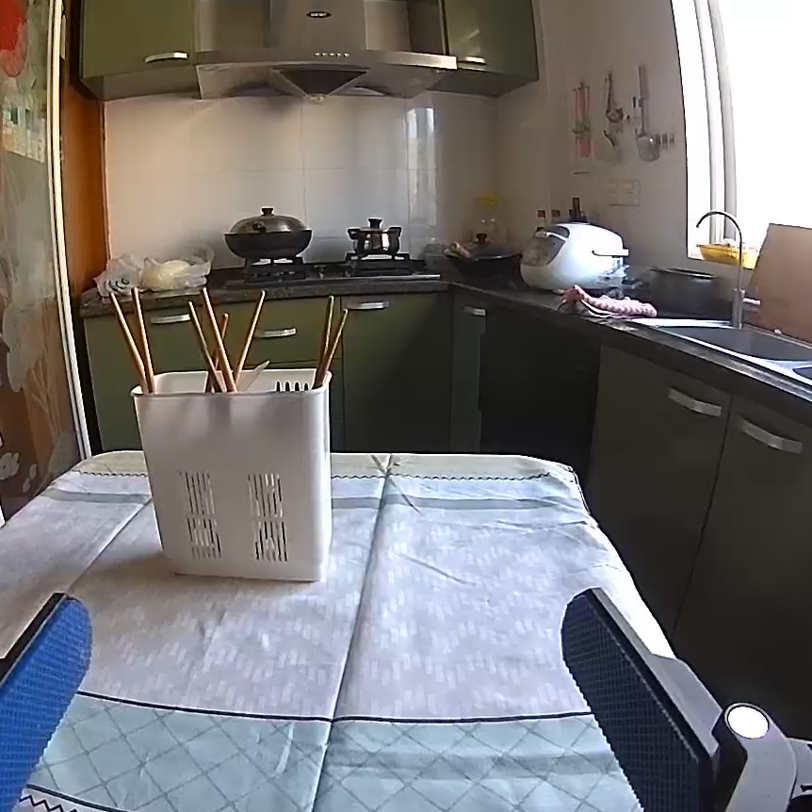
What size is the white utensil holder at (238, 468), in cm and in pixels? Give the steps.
Physical span: about 13.9 cm
Opposite edges: (148, 476), (329, 474)
Apparent span = sqrt((329 - 148)^2 + (476 - 474)^2) = 181 px
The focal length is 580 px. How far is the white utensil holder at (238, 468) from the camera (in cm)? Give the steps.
Depth = focal length * physical span / apparent span = 580 * 13.9 / 181 = 44.5 cm
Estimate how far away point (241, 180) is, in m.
2.208
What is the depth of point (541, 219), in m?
2.039
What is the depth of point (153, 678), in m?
0.349
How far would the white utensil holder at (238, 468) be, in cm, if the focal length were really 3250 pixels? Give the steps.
Depth = focal length * physical span / apparent span = 3250 * 13.9 / 181 = 249.6 cm
